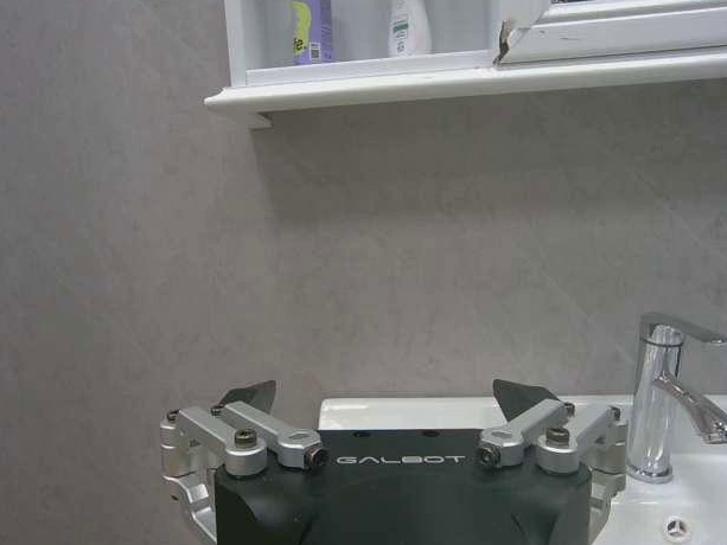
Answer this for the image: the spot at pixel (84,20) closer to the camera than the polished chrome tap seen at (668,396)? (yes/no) No.
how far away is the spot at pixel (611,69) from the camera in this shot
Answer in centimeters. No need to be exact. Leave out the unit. 43
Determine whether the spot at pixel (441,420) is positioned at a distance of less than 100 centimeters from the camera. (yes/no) Yes.
